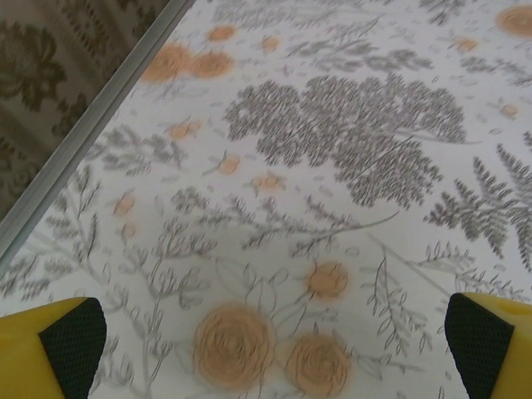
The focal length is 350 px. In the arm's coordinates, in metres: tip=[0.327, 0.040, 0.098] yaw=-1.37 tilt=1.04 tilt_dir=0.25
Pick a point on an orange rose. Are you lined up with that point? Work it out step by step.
Orange rose: at (234, 336)
Spot straight below the gripper: (289, 355)
Offset right in the image ≈ -0.027 m
Offset up in the image ≈ 0.009 m
Image right, in the arm's axes = (cos(yaw), sin(yaw)) = (cos(-1.37), sin(-1.37)) = (0.199, -0.980)
Image up, in the arm's axes = (-sin(yaw), cos(yaw)) = (0.980, 0.199)
Move = offset right · image right + offset up · image up = -0.027 · (0.199, -0.980) + 0.009 · (0.980, 0.199) = (0.003, 0.028) m
Target = tip + move = (0.327, 0.040) + (0.003, 0.028) = (0.330, 0.068) m
Length of the move = √(0.003² + 0.028²) = 0.028 m
Lined up (within 0.02 m)? 0.028 ≥ 0.02, so no
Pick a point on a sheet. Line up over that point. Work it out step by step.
Sheet: at (324, 163)
Spot straight below the gripper: (289, 355)
Offset right in the image ≈ 0.026 m
Offset up in the image ≈ 0.107 m
Image right, in the arm's axes = (cos(yaw), sin(yaw)) = (cos(-1.37), sin(-1.37)) = (0.199, -0.980)
Image up, in the arm's axes = (-sin(yaw), cos(yaw)) = (0.980, 0.199)
Move = offset right · image right + offset up · image up = 0.026 · (0.199, -0.980) + 0.107 · (0.980, 0.199) = (0.110, -0.004) m
Target = tip + move = (0.327, 0.040) + (0.110, -0.004) = (0.437, 0.036) m
Length of the move = √(0.110² + (-0.004)²) = 0.110 m
Lined up before the move (within 0.02 m)? 0.110 ≥ 0.02, so no
